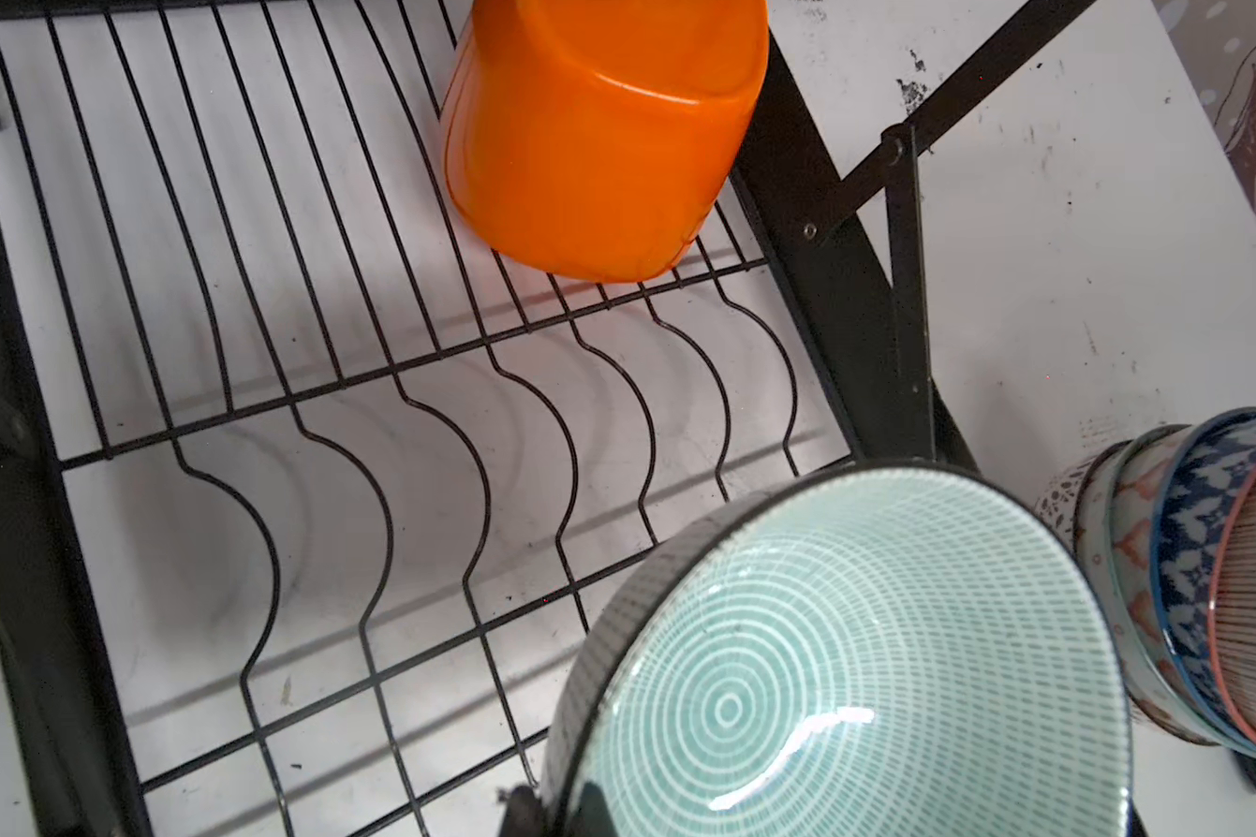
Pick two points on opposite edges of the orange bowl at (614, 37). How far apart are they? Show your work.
Physical size ≈ 9.6 cm
Opposite edges: (463, 33), (746, 127)
Size in pixels = √((746 − 463)² + (127 − 33)²) = 298 px
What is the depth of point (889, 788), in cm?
13.8
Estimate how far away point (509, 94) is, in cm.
19.4
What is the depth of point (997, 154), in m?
0.385
